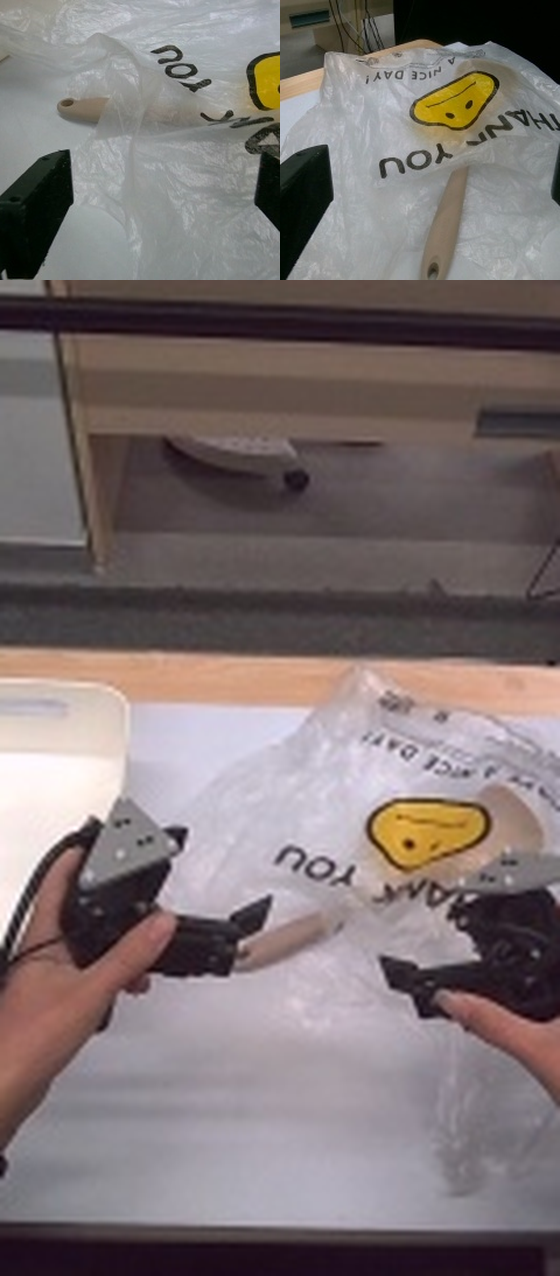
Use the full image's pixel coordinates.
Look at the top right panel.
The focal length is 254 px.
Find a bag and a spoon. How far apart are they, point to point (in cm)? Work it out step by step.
Bag: pixel (413, 134), depth ≈ 29.4 cm
Spoon: pixel (447, 219), depth ≈ 22.1 cm
Gap in the image plane ≈ 8.2 cm
Depth gap = 29.4 − 22.1 = 7.3 cm
Distance = √(gap in the image plane² + depth gap²) = √(8.2² + 7.3²) = 11.0 cm
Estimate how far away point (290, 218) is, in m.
0.070
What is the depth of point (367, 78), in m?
0.363
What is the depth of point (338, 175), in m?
0.257
